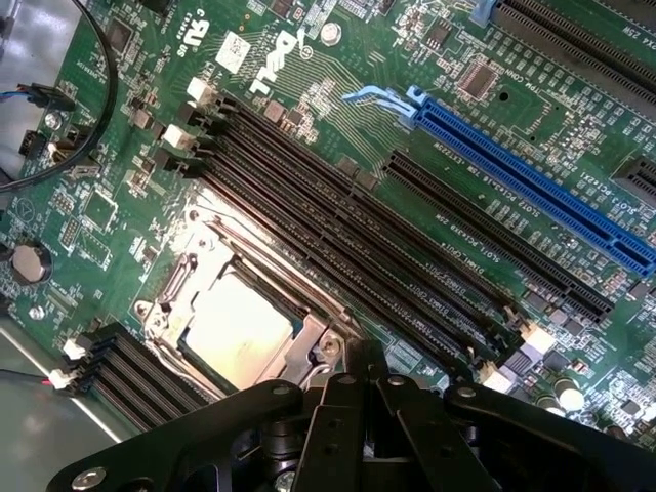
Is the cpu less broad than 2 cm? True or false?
False.
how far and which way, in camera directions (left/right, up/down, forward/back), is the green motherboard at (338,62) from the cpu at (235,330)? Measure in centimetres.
right 4.4, up 10.5 and back 2.1
